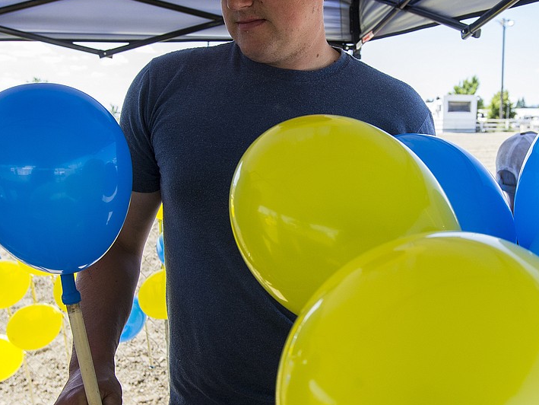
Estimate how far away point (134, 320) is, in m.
3.525
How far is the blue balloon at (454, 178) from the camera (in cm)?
89.6
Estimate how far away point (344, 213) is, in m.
0.623
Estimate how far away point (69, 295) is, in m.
3.012
